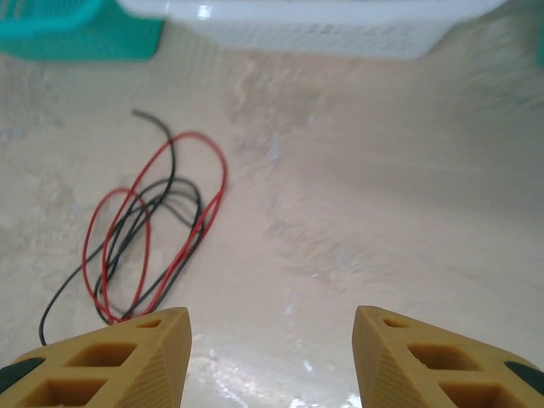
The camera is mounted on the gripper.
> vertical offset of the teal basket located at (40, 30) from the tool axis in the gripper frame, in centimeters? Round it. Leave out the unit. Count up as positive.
8
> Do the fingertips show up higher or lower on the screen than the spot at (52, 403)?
Higher.
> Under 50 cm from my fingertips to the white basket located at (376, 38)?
Yes.
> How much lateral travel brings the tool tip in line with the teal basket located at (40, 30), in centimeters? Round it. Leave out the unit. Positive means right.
-18
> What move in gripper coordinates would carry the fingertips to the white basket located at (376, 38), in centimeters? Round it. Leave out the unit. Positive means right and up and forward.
(7, 7, 20)
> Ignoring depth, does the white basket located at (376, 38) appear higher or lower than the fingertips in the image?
Higher.
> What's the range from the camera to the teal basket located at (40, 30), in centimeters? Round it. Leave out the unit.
26
